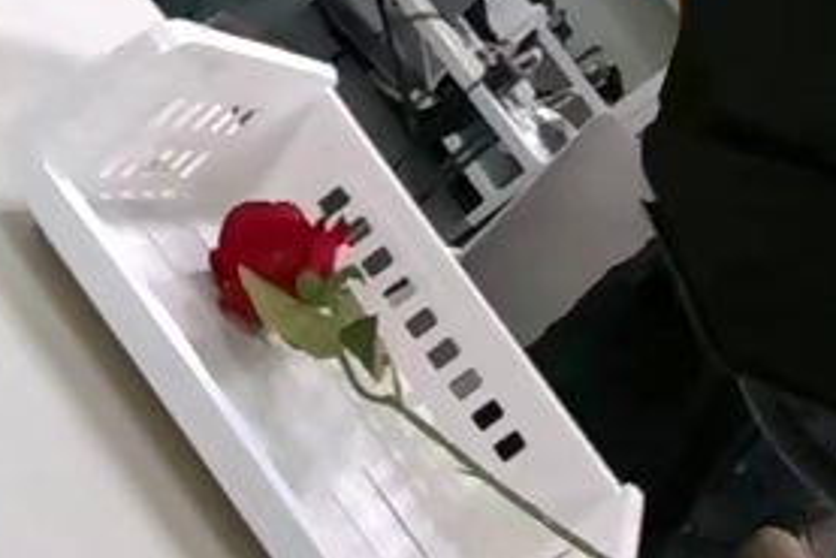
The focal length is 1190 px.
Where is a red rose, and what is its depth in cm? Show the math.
Location: (267, 242)
Opposite edges: (240, 318), (298, 209)
Apparent span = sqrt((298 - 240)**2 + (318 - 209)**2) = 123 px
Real span ~ 7.0 cm
Depth = focal length * real span / apparent span = 1190 * 7.0 / 123 = 67.7 cm
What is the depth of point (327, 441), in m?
0.694
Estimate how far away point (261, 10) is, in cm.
441.9
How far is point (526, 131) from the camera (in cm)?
282.7
